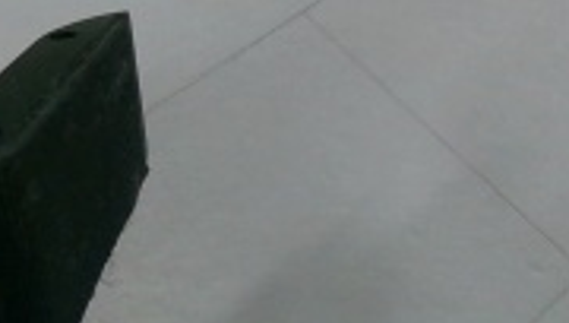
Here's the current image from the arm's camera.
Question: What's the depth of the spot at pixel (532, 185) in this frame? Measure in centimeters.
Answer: 14.3 centimetres.

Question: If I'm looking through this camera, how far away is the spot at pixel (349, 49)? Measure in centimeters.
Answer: 16.5 centimetres.

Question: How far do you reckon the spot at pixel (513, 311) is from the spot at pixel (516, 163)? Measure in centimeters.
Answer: 3.3 centimetres.

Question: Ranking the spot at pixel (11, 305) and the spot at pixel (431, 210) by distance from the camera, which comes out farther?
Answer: The spot at pixel (431, 210).

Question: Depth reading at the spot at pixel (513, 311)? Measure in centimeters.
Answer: 13.0 centimetres.

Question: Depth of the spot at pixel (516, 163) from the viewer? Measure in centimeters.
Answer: 14.6 centimetres.

